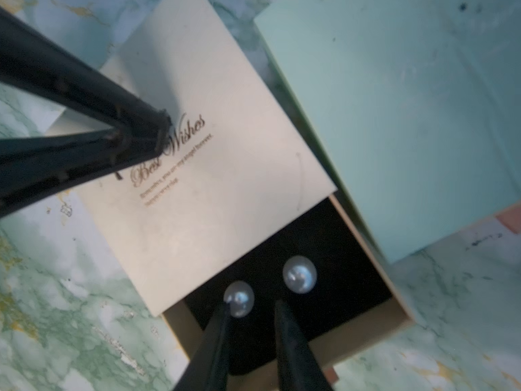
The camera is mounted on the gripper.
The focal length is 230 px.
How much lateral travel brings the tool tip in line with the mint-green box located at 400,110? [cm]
4.9 centimetres to the right
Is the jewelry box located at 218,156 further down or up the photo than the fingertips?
up
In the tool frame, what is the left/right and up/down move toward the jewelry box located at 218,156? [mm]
11 millimetres to the left / 58 millimetres up
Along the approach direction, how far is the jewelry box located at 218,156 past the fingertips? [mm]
approx. 20 millimetres
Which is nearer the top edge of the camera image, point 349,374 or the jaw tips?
the jaw tips
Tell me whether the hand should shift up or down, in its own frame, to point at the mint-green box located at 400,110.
up
